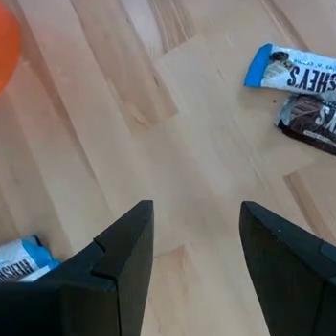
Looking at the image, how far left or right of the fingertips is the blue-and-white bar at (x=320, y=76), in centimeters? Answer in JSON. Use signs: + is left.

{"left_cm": -8.6}

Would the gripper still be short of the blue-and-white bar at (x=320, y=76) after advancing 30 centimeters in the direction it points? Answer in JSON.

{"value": false}

